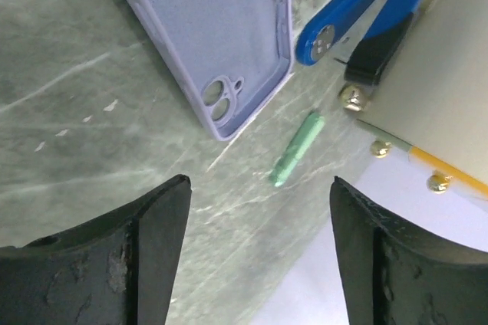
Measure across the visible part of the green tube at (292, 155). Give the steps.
Actual size ≈ 8.2 cm
Endpoints: (274, 183), (319, 115)
Apparent size = sqrt((319 - 274)^2 + (183 - 115)^2) = 82 px
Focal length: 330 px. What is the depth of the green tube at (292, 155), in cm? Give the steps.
Distance from the camera = focal length * actual size / apparent size = 330 * 8.2 / 82 = 33.0 cm
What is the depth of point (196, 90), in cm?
17.1
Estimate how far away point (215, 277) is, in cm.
37.2
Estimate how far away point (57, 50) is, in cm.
11.2
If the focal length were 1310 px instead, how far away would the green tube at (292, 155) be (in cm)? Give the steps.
Distance from the camera = focal length * actual size / apparent size = 1310 * 8.2 / 82 = 131.0 cm
